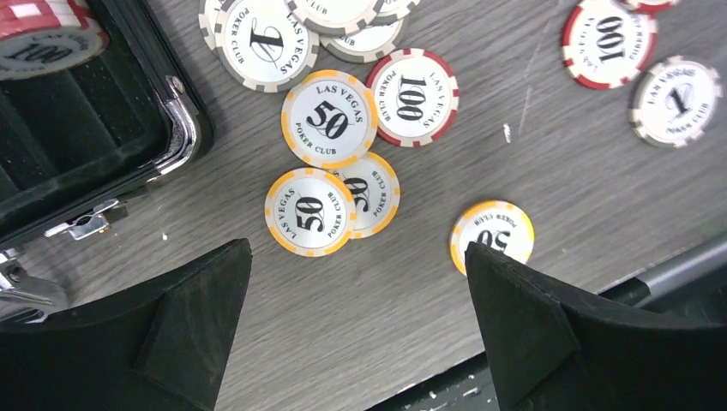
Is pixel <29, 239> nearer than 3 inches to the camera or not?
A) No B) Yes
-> A) No
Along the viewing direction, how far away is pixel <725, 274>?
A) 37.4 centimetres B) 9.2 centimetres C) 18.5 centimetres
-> C) 18.5 centimetres
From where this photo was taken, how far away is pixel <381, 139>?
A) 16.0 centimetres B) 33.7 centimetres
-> A) 16.0 centimetres
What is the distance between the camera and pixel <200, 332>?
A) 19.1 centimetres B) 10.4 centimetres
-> B) 10.4 centimetres
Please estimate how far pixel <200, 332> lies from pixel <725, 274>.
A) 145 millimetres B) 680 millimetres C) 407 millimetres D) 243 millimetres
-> D) 243 millimetres
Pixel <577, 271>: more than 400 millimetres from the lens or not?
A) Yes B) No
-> B) No
